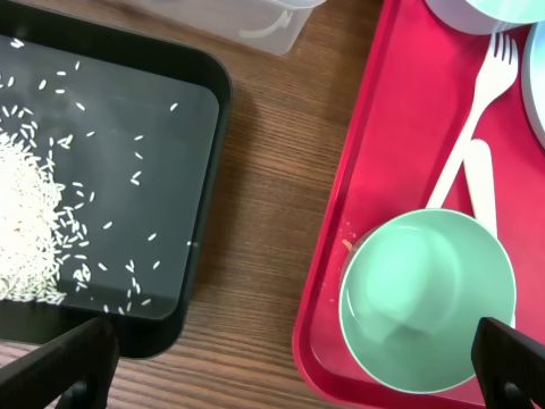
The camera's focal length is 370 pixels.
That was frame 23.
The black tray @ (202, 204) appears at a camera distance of two hundred fifty-three millimetres.
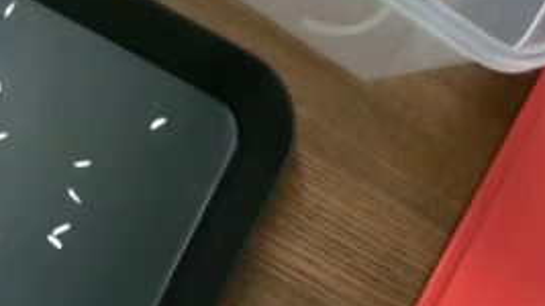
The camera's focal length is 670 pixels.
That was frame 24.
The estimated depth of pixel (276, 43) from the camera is two hundred sixty-two millimetres.
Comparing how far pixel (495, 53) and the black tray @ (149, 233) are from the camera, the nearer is pixel (495, 53).
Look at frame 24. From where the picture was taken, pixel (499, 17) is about two hundred four millimetres away.
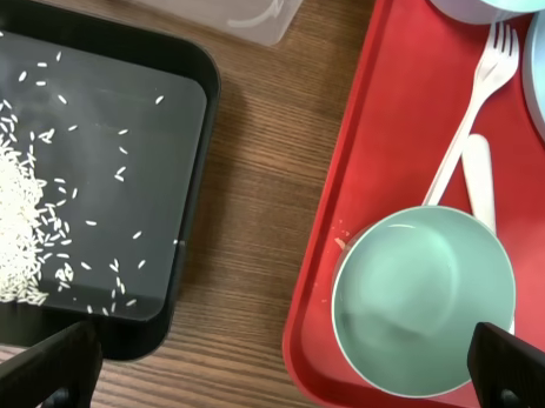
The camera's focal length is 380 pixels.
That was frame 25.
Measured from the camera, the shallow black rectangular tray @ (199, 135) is two hundred fifty-six millimetres away.
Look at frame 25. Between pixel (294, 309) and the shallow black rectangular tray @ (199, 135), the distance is one hundred thirty-three millimetres.
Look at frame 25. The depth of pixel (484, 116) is two hundred seventy-nine millimetres.
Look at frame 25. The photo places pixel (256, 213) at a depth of two hundred sixty-six millimetres.
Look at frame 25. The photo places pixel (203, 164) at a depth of two hundred thirty-nine millimetres.
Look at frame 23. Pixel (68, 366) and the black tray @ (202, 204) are one hundred seventy-seven millimetres apart.
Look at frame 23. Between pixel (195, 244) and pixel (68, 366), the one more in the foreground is pixel (68, 366).
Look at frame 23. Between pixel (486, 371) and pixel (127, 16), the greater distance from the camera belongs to pixel (127, 16).
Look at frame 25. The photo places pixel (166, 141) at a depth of two hundred fifty-five millimetres.
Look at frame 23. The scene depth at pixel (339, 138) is two hundred seventy millimetres.
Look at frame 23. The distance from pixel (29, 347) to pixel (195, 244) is one hundred thirty millimetres.
